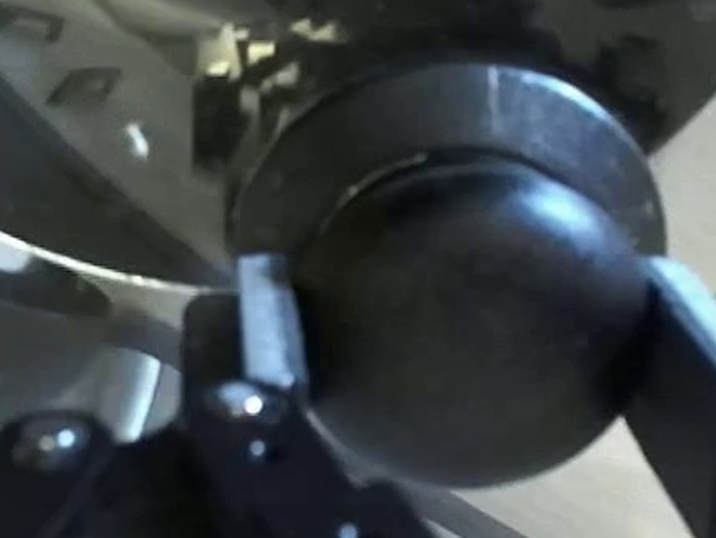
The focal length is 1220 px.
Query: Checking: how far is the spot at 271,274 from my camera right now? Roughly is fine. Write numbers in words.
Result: sixteen centimetres
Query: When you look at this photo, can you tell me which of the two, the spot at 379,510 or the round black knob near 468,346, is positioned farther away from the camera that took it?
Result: the round black knob near 468,346
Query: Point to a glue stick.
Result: not found
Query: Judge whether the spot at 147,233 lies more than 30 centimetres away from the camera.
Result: nope
